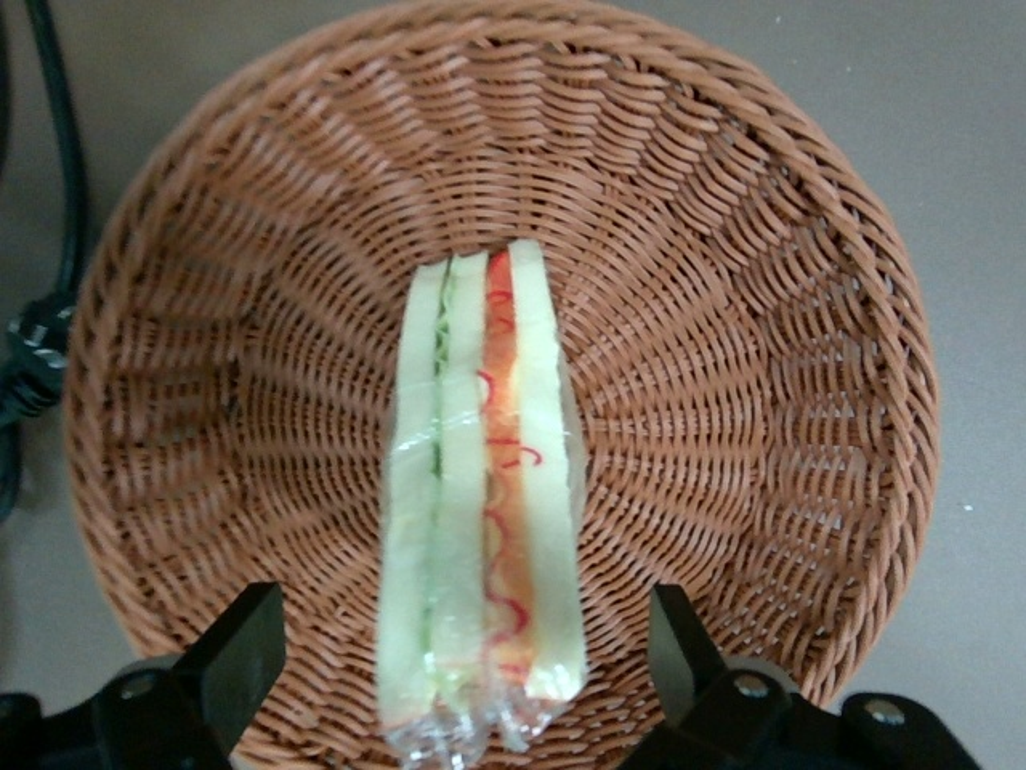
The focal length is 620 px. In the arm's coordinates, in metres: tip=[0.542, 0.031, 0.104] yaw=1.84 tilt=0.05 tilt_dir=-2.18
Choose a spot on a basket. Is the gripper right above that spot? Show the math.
Basket: at (739, 308)
Going straight down, the gripper lands at: (471, 592)
Gap right in the image ~ 0.097 m
Gap up in the image ~ 0.073 m
Image right, in the arm's axes = (cos(yaw), sin(yaw)) = (cos(1.84), sin(1.84)) = (-0.266, 0.964)
Image up, in the arm's axes = (-sin(yaw), cos(yaw)) = (-0.964, -0.266)
Move = gap right * image right + gap up * image up = 0.097 * (-0.266, 0.964) + 0.073 * (-0.964, -0.266) = (-0.096, 0.074) m
New position = tip + move = (0.542, 0.031) + (-0.096, 0.074) = (0.446, 0.105) m
Distance to move = sqrt((-0.096)**2 + 0.074**2) = 0.121 m
Lined up (within 0.02 m)? 0.121 >= 0.02, so no
